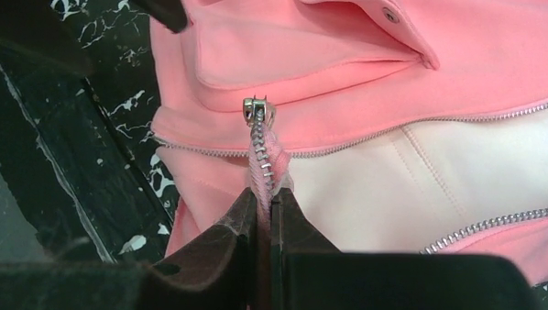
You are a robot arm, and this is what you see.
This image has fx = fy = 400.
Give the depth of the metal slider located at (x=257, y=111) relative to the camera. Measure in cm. 13.8 centimeters.
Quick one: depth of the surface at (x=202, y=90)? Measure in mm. 310 millimeters.
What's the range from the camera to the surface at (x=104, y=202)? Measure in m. 0.402 meters.
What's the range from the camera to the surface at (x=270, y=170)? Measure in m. 0.130 meters.
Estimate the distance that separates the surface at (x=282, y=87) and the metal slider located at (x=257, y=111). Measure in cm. 15.9 centimeters.
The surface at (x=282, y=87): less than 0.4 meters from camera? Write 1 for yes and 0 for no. 1
